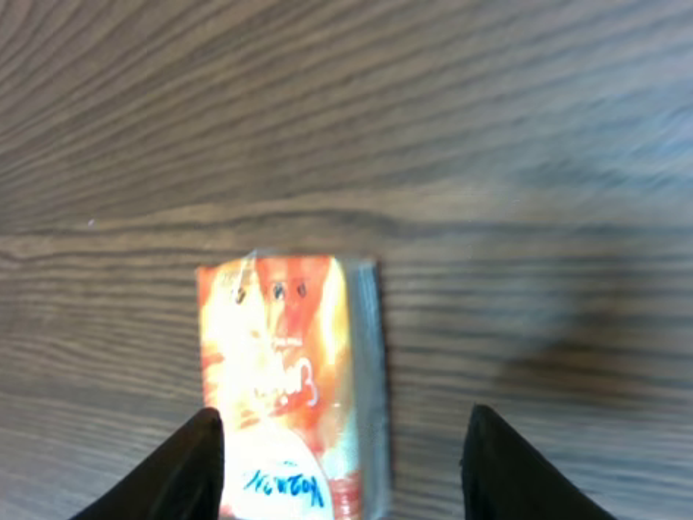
<question>Tell me the along-axis distance from the gripper's tips to the orange packet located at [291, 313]. Give it in m. Leave out the unit.</question>
<answer>0.040</answer>
<question>To center the orange packet on the gripper's axis, what sideways and vertical motion is required? Give it in m.</question>
<answer>0.011 left and 0.004 up</answer>
